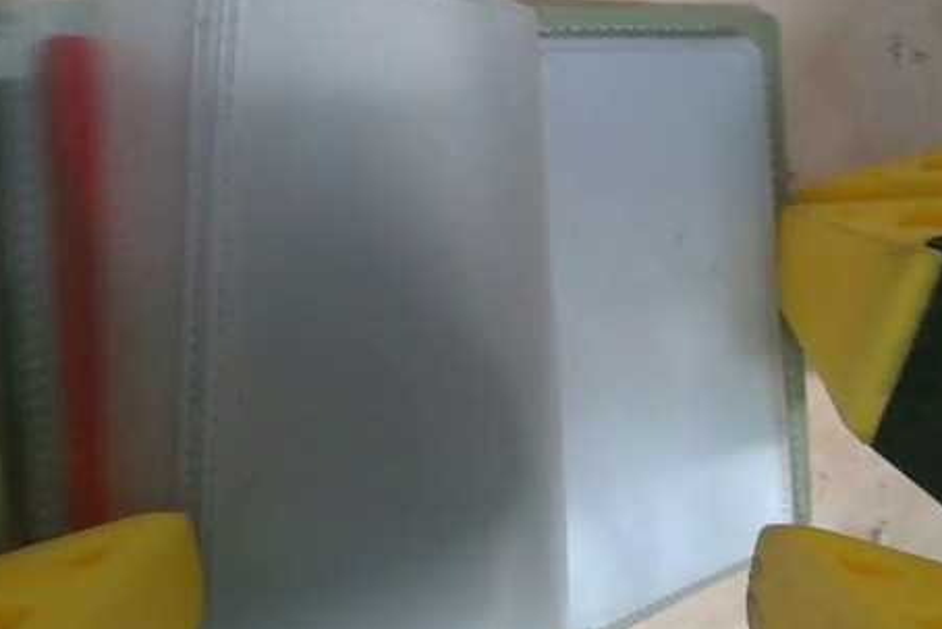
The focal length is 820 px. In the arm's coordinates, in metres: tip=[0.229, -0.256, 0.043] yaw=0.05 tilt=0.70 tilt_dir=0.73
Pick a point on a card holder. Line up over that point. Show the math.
Card holder: at (671, 277)
Where the gripper would land: (427, 530)
Gap right in the picture ≈ 0.053 m
Gap up in the picture ≈ 0.030 m
Picture right, in the arm's axes = (cos(yaw), sin(yaw)) = (cos(0.05), sin(0.05)) = (0.999, 0.050)
Picture up, in the arm's axes = (-sin(yaw), cos(yaw)) = (-0.050, 0.999)
Move = gap right * picture right + gap up * picture up = 0.053 * (0.999, 0.050) + 0.030 * (-0.050, 0.999) = (0.051, 0.033) m
New position = tip + move = (0.229, -0.256) + (0.051, 0.033) = (0.280, -0.223) m
Distance to move = sqrt(0.051^2 + 0.033^2) = 0.061 m
Lined up already (within 0.02 m)? 0.061 >= 0.02, so no
